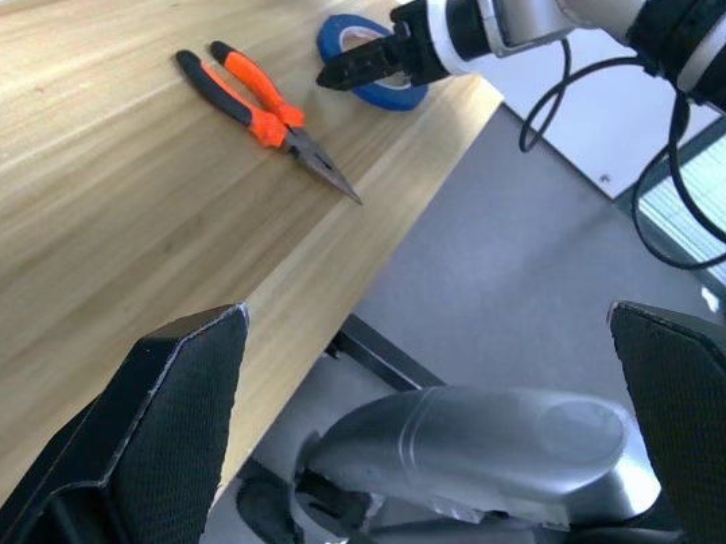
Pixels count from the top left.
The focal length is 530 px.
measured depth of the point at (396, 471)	44.3 cm
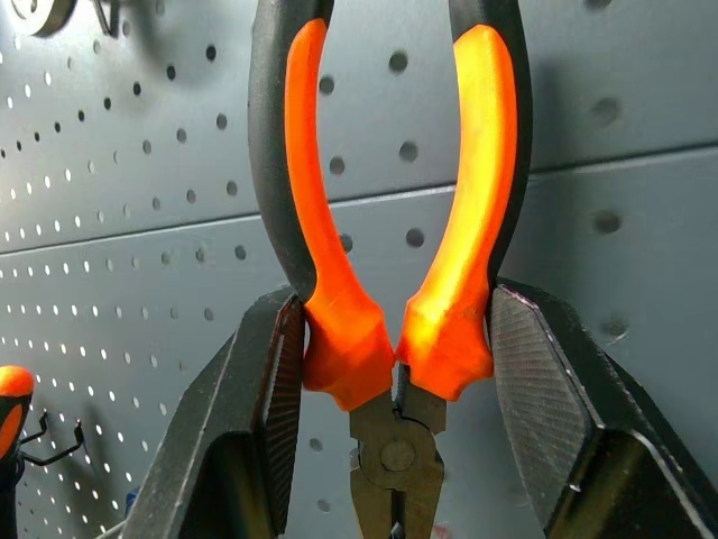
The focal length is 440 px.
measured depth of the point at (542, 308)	7.5 cm
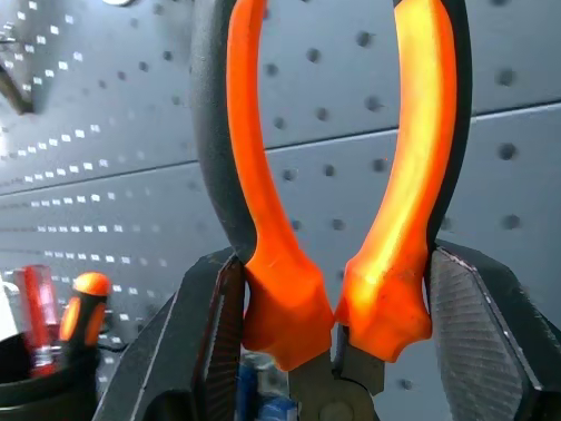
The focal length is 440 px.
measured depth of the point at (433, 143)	8.0 cm
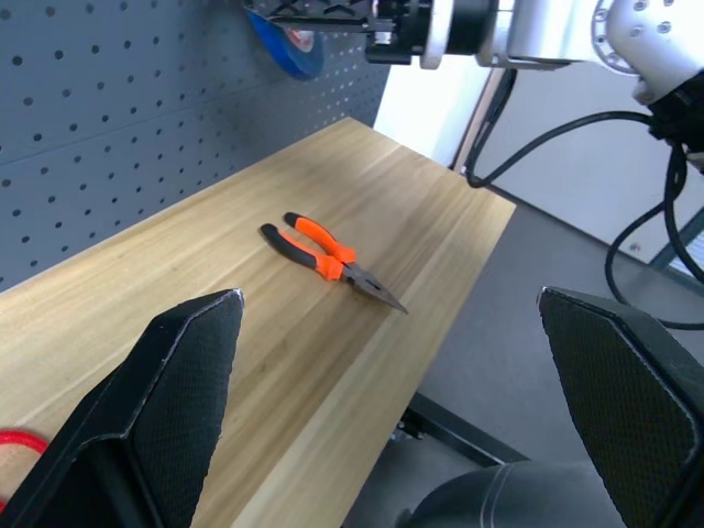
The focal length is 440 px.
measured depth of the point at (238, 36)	38.9 cm
